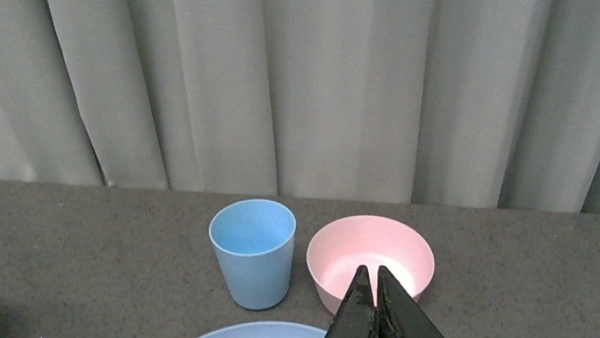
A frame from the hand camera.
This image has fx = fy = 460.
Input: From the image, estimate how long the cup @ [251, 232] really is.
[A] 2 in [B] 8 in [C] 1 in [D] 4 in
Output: D
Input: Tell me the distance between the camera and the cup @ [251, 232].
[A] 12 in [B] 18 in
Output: B
